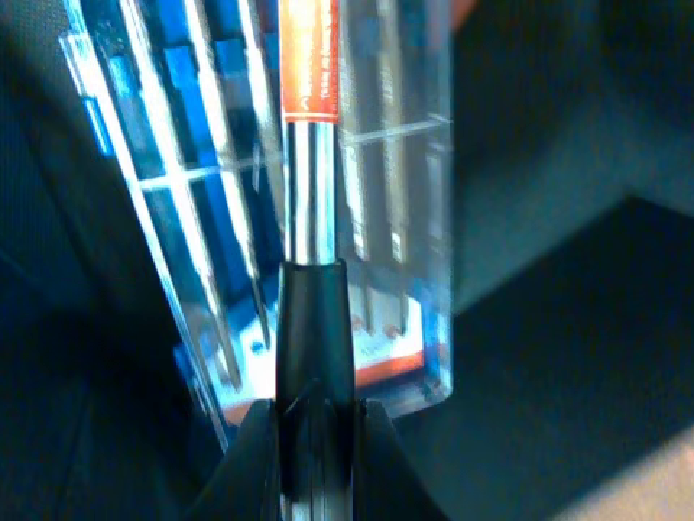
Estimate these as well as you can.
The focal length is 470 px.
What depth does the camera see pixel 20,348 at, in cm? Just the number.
10.2
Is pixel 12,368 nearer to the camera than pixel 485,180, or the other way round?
pixel 12,368
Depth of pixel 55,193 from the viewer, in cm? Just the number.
11.3
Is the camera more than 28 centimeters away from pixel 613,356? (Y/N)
N
